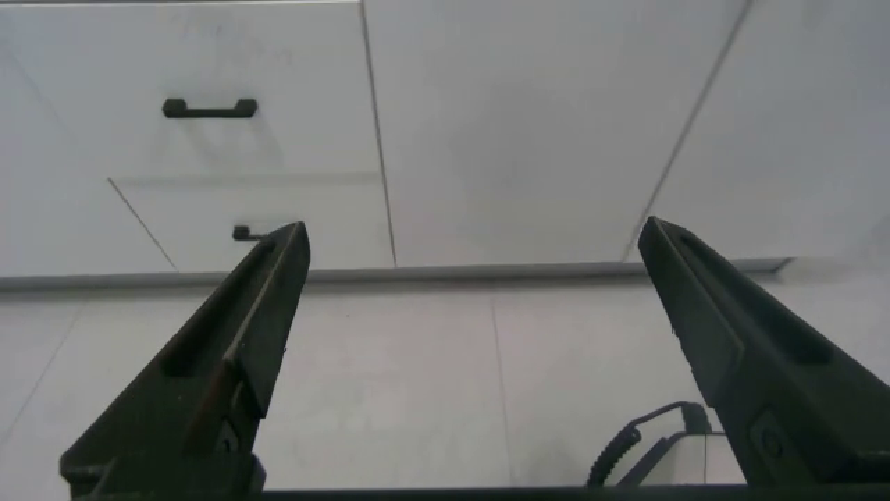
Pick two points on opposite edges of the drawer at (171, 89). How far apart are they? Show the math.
Real size ≈ 37.0 cm
Endpoints: (38, 91), (369, 87)
Size in the image = √((369 − 38)² + (91 − 87)²) = 331 px
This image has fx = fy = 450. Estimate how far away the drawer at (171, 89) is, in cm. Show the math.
Depth = focal length × real size / size in the image = 450 × 37.0 / 331 = 50.3 cm
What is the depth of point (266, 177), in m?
0.611
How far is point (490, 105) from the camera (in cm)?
55.0
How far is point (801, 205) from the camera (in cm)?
73.0
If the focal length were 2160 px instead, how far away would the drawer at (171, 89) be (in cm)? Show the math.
Depth = focal length × real size / size in the image = 2160 × 37.0 / 331 = 241.5 cm
